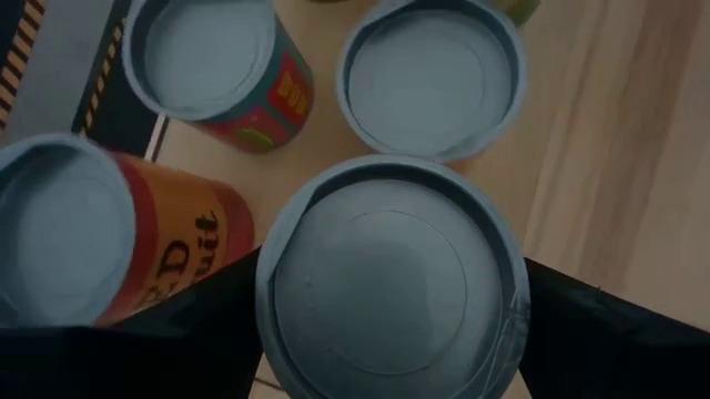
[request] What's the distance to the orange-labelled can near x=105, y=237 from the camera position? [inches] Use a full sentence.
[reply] The z-distance from the camera to the orange-labelled can near x=105, y=237 is 4.3 inches.
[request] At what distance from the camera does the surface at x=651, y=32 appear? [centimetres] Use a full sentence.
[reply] From the lens, the surface at x=651, y=32 is about 20.7 centimetres away.
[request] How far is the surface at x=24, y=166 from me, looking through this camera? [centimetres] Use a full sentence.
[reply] The distance from the camera to the surface at x=24, y=166 is 11.6 centimetres.
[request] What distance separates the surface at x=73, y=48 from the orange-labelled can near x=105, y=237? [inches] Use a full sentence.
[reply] The estimated distance from the orange-labelled can near x=105, y=237 to the surface at x=73, y=48 is 64.9 inches.
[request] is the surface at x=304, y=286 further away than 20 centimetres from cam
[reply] no
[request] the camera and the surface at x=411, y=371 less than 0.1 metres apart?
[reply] yes
